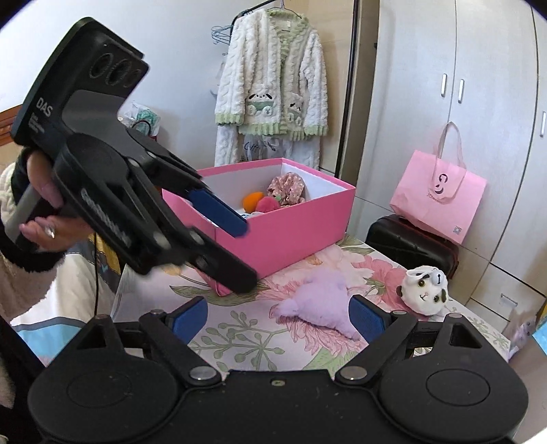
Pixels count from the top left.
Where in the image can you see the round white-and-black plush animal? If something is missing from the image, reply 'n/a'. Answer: (424, 290)
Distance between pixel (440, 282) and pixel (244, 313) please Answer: ~267 mm
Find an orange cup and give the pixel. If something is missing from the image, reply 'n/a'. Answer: n/a
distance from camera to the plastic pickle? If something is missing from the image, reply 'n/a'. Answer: n/a
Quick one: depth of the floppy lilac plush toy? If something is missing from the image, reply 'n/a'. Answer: The depth is 301 mm.
